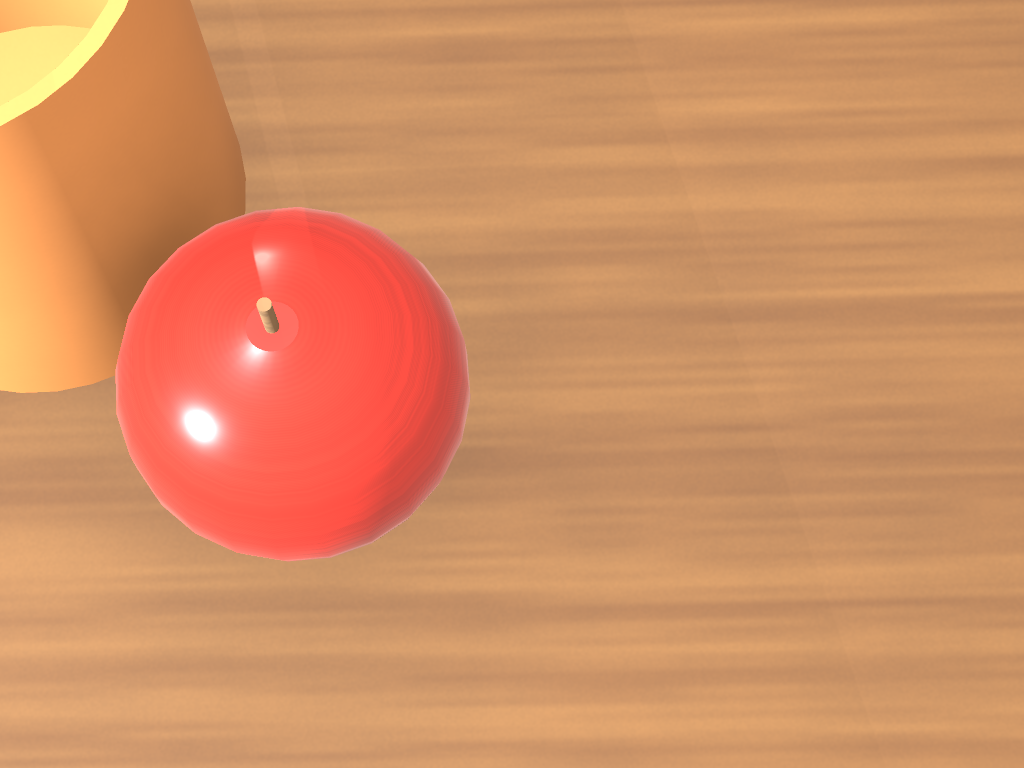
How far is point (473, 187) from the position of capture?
55.9 cm

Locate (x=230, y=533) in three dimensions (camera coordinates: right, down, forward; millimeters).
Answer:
(-48, 26, 502)

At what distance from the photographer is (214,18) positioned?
575 millimetres

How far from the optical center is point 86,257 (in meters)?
0.501

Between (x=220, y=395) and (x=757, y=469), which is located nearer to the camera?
(x=220, y=395)

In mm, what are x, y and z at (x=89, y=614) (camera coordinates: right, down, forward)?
(-77, 42, 535)

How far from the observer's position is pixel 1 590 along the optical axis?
537 millimetres

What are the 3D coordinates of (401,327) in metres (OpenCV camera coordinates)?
(-0.019, -0.010, 0.496)

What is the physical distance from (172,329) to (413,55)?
0.326ft

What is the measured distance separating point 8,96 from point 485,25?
0.093m

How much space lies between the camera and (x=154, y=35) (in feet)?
1.547

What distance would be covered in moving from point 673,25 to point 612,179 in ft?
0.113

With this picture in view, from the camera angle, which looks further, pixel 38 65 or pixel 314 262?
pixel 38 65

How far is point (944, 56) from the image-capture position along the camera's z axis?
0.563 m

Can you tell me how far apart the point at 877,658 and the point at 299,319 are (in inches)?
4.79

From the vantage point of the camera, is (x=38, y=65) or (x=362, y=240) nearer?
(x=362, y=240)

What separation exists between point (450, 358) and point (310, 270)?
29 mm

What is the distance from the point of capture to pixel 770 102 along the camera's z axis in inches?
22.13

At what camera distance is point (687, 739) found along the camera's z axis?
52.1 centimetres

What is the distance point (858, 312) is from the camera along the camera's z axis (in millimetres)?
547

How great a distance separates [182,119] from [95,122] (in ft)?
0.115
